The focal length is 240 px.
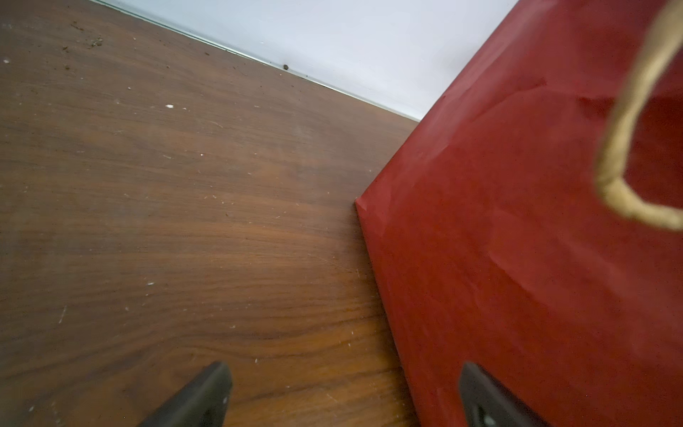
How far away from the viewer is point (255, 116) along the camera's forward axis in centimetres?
28.3

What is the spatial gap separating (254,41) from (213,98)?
0.15 meters

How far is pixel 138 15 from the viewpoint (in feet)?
0.94

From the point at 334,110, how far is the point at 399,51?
181 millimetres

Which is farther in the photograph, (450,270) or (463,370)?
(450,270)

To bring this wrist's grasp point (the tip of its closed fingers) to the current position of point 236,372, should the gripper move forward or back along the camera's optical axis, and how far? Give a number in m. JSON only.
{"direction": "forward", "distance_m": 0.058}

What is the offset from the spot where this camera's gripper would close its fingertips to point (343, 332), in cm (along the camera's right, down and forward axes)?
(0.2, 3.5, 10.2)

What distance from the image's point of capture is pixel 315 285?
0.683 ft

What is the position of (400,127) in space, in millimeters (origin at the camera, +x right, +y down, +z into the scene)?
(106, -159, 430)

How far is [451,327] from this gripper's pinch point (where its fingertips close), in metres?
0.10

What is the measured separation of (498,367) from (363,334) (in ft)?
0.33

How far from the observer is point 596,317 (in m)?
0.10

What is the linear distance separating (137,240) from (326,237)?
14.6cm

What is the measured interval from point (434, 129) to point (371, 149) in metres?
0.18

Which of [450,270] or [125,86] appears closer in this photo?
[450,270]

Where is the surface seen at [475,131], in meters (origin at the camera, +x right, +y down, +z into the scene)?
(0.081, -0.052, 0.144)

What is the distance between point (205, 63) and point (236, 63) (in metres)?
0.04

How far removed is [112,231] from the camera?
0.16 meters

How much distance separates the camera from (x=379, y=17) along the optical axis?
0.38 metres

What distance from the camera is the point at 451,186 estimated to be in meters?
0.16

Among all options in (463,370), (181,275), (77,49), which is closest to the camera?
(463,370)

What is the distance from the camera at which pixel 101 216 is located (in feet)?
0.54

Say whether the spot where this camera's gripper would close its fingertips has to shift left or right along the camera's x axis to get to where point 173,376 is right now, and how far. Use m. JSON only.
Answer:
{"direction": "left", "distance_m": 0.098}

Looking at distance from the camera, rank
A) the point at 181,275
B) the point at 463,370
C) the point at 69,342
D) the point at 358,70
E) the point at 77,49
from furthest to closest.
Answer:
the point at 358,70 → the point at 77,49 → the point at 181,275 → the point at 69,342 → the point at 463,370

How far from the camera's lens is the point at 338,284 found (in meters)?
0.22

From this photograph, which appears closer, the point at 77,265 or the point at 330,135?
the point at 77,265

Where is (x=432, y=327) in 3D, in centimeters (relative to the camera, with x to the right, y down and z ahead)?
(6.5, 7.0, 17.0)
